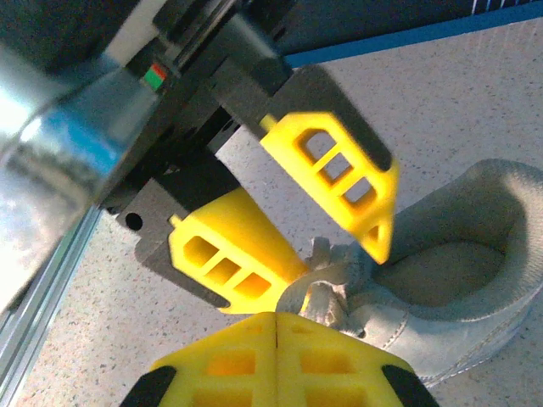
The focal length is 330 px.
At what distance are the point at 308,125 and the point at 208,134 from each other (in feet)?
0.165

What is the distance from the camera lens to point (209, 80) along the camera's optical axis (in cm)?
9.1

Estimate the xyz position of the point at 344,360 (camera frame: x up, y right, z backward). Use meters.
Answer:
(-0.032, 0.015, -0.070)

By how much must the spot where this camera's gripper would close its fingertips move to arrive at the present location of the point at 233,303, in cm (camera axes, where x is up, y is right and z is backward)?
(-0.1, -1.6, -2.8)

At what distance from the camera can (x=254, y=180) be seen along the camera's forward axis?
354 millimetres

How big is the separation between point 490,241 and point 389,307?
0.323 ft

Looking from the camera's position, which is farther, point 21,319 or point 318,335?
point 21,319

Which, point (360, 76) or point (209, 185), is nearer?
point (209, 185)

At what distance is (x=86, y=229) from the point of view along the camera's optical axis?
36.7 cm

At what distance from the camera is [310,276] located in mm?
132

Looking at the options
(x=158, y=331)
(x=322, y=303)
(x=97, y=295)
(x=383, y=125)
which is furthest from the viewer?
(x=383, y=125)

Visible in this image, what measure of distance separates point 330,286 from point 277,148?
64 mm

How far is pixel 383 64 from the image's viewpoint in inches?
17.02

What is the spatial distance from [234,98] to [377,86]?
363mm

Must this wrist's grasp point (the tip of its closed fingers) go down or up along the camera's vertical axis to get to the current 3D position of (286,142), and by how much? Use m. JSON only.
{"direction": "up", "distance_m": 0.053}

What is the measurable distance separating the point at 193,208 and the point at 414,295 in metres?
0.158

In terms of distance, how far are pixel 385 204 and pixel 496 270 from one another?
0.136 metres

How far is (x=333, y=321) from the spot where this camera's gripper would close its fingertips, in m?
0.040

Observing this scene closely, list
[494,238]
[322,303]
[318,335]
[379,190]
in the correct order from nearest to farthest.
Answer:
[318,335]
[379,190]
[322,303]
[494,238]

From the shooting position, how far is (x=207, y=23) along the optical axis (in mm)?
90

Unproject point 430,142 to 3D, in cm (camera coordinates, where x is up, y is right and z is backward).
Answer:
(6.5, 15.7, -32.9)

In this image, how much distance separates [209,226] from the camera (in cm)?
10.7

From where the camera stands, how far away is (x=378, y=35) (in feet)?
1.637

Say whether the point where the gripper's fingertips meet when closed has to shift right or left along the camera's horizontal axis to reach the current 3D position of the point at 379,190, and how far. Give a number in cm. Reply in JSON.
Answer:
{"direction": "right", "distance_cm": 3.2}

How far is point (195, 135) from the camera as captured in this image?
117 millimetres

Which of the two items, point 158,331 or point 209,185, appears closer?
point 209,185

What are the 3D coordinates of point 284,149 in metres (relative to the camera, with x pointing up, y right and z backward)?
(0.017, 0.003, -0.097)
